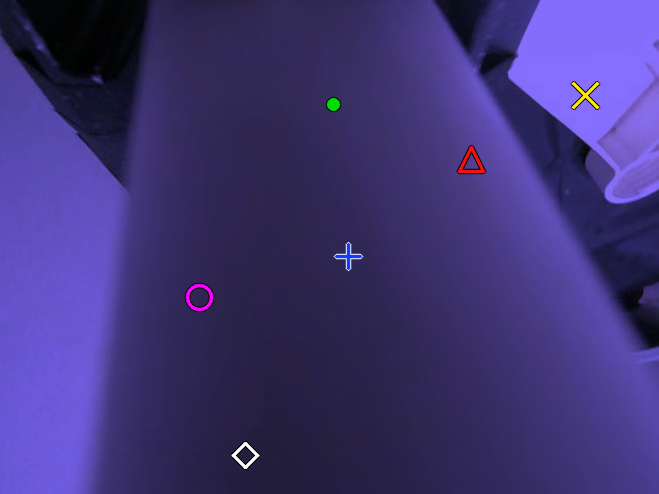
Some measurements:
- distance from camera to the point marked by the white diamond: 5.2 centimetres
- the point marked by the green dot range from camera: 6.3 centimetres
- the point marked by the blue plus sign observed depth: 5.4 centimetres
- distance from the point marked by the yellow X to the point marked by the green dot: 29.5 centimetres
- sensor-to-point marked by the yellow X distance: 28.6 centimetres
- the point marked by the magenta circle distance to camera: 5.2 centimetres
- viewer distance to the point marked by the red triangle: 5.9 centimetres
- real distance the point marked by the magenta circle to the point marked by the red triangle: 4.2 centimetres
